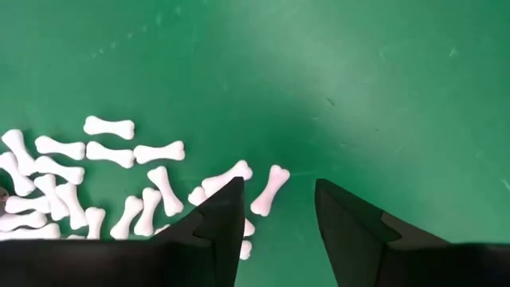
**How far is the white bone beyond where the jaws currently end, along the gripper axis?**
~0.4 inches

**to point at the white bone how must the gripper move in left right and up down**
left: 0.2 inches, then down: 0.3 inches

